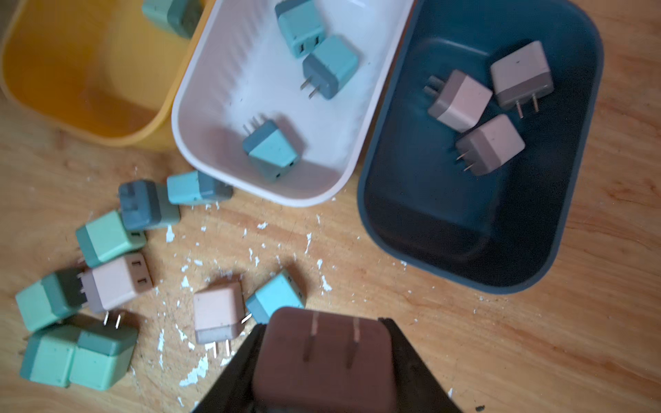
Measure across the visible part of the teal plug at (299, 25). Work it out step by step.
True size ≈ 4.3 cm
Endpoints: (282, 33), (320, 16)
Size in pixels = √((320 − 282)² + (33 − 16)²) = 42 px
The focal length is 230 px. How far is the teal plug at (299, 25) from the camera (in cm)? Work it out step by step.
Depth = focal length × true size / size in pixels = 230 × 4.3 / 42 = 23.5 cm
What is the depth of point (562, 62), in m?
0.220
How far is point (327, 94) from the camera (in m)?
0.249
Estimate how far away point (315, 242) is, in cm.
25.1
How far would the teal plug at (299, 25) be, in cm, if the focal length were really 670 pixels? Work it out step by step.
Depth = focal length × true size / size in pixels = 670 × 4.3 / 42 = 68.6 cm
